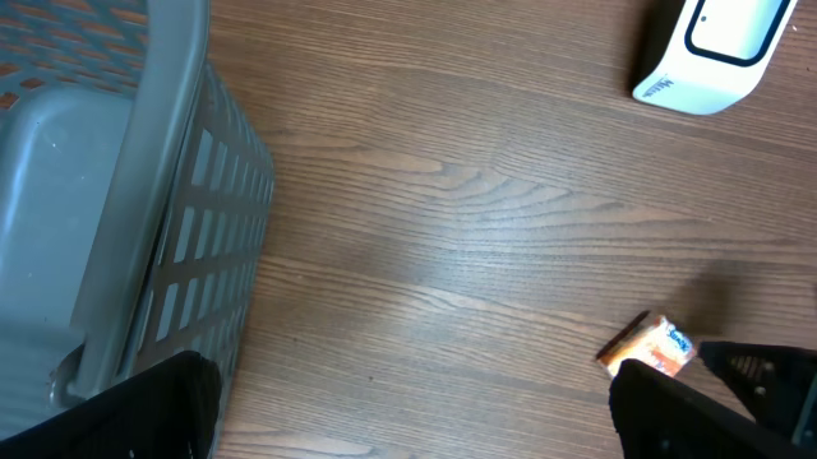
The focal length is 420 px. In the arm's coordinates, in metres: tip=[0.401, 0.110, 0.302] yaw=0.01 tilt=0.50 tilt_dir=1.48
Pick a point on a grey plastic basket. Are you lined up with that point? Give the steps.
Grey plastic basket: at (137, 163)
Going straight down, the gripper lands at: (389, 279)
Gap right in the image ≈ -0.075 m
Gap up in the image ≈ 0.053 m
Image right, in the arm's axes = (cos(yaw), sin(yaw)) = (cos(0.01), sin(0.01)) = (1.000, 0.010)
Image up, in the arm's axes = (-sin(yaw), cos(yaw)) = (-0.010, 1.000)
Move = gap right × image right + gap up × image up = -0.075 × (1.000, 0.010) + 0.053 × (-0.010, 1.000) = (-0.076, 0.052) m
Target = tip + move = (0.401, 0.110) + (-0.076, 0.052) = (0.325, 0.162) m
Distance to move = √((-0.076)² + 0.052²) = 0.092 m
Lined up (within 0.02 m)? 0.092 ≥ 0.02, so no
